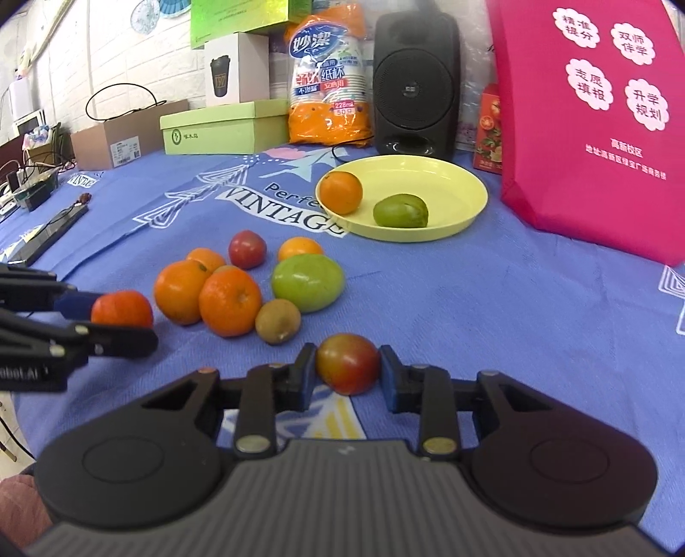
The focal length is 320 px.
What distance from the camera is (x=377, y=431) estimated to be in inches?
5.72

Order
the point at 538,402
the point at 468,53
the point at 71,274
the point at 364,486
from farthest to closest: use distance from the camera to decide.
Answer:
the point at 468,53, the point at 71,274, the point at 538,402, the point at 364,486

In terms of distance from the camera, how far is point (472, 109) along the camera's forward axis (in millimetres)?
517

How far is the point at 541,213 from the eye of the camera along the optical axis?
11.60 inches

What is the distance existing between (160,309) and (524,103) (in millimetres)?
412

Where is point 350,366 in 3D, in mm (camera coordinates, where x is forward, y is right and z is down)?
(128, 3, 38)

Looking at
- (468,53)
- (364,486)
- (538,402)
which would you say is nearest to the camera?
(364,486)

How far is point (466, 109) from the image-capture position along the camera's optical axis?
521 mm

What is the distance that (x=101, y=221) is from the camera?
379 millimetres

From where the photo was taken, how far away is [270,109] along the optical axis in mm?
539

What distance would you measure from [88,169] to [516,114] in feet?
3.464

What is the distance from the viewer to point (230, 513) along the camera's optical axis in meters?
0.037

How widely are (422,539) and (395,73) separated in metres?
0.523

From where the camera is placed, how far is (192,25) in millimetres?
530

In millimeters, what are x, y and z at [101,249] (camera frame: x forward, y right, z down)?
(302, -292, -30)

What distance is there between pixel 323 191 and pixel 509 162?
0.220 meters

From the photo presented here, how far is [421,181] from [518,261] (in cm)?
18.9

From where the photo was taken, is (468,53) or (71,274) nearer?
(71,274)

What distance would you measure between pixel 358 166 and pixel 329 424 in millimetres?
359

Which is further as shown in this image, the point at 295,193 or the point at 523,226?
the point at 295,193

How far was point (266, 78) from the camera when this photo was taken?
610 millimetres

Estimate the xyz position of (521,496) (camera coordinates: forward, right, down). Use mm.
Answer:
(38, 30, 38)

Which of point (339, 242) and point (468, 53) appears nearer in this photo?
point (339, 242)
